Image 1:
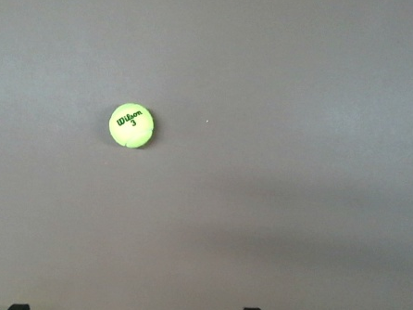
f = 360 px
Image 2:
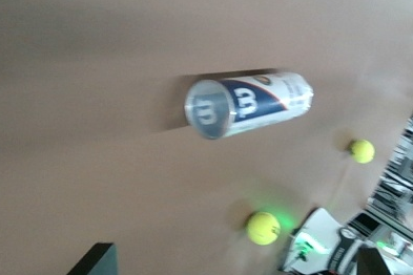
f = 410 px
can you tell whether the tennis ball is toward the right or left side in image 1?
left
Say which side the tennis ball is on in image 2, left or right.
right
